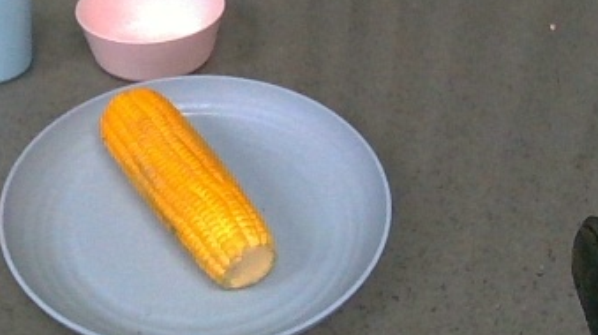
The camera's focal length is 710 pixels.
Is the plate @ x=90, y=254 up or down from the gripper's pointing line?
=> Down.
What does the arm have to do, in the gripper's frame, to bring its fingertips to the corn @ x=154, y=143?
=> 5 cm to the left, 17 cm down and 26 cm forward.
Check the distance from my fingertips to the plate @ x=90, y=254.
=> 32 cm.
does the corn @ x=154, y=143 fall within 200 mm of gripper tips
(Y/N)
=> N.
